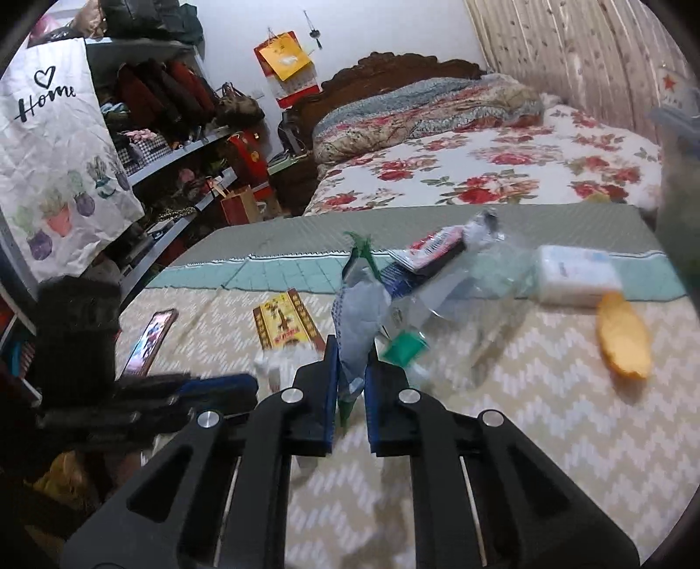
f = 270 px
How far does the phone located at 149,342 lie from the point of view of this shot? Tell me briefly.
Somewhere near 361 mm.
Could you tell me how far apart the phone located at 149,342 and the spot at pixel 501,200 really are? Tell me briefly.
Approximately 755 mm.
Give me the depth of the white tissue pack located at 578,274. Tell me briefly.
187 mm or so.
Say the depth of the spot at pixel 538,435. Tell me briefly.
Approximately 133 mm.
